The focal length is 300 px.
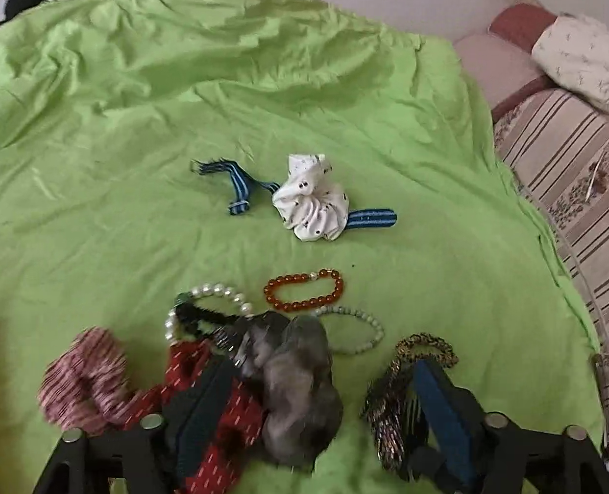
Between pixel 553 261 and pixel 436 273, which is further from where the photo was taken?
pixel 553 261

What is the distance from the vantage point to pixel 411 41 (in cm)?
44.2

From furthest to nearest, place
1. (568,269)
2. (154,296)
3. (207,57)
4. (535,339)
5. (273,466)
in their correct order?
1. (568,269)
2. (207,57)
3. (535,339)
4. (154,296)
5. (273,466)

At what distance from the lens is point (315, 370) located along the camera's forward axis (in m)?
0.135

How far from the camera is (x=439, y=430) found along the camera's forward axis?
7.4 centimetres

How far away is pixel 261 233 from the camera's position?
27.6 cm

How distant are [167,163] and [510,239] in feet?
1.592

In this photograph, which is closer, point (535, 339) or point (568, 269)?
point (535, 339)

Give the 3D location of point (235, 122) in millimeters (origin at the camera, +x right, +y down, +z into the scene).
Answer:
(-93, -168, 373)

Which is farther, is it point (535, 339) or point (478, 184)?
point (478, 184)

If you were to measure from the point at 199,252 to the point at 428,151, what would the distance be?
35.6 cm

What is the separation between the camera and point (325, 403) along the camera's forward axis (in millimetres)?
129

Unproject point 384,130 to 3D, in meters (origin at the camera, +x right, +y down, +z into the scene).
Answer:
(0.121, -0.183, 0.431)

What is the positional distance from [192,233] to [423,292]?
9.06 inches

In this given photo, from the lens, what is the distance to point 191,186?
28.5 cm

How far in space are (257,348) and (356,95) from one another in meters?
0.430

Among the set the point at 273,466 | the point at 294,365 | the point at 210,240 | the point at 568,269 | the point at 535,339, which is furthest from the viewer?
the point at 568,269

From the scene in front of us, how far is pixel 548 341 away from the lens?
0.293 meters

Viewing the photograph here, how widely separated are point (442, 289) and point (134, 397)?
0.298m

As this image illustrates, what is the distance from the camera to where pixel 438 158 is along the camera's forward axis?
415mm

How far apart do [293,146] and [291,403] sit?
32.9cm

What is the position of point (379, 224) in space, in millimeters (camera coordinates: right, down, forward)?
(73, -23, 288)

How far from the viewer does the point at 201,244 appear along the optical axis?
0.811 ft
